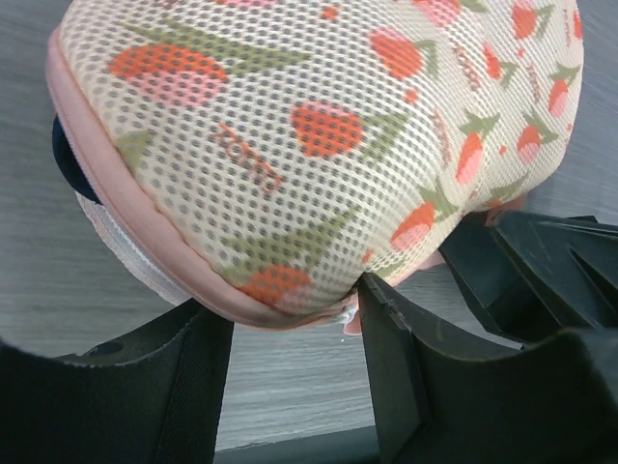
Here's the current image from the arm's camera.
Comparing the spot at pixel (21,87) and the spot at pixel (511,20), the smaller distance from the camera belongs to the spot at pixel (21,87).
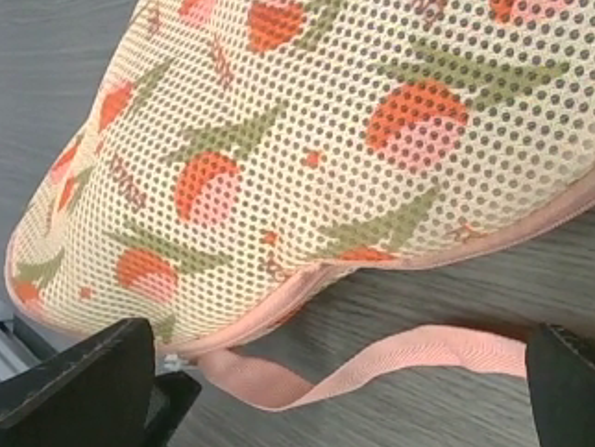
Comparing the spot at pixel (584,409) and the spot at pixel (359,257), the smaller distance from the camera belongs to the spot at pixel (584,409).
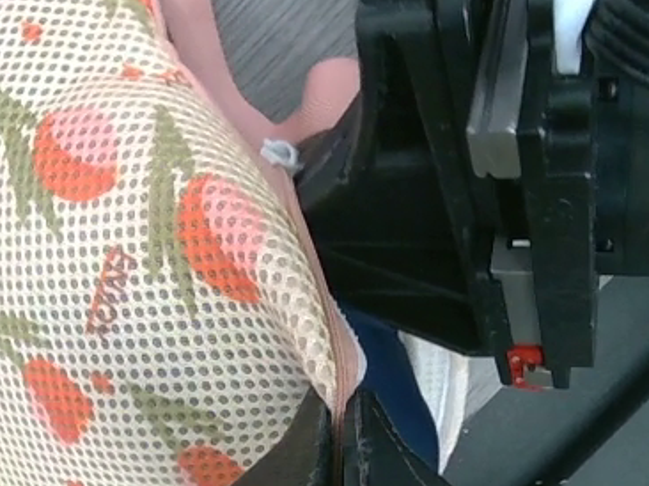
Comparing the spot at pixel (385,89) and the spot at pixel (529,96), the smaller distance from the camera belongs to the spot at pixel (529,96).
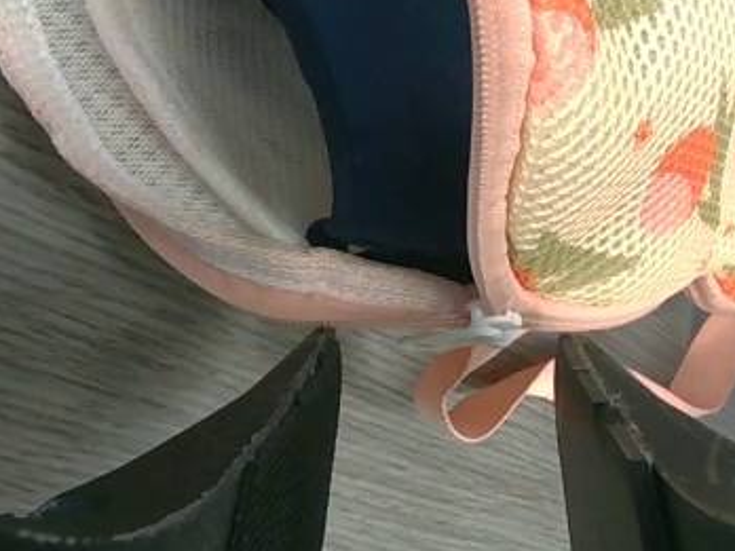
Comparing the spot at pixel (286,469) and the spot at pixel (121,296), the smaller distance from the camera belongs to the spot at pixel (286,469).
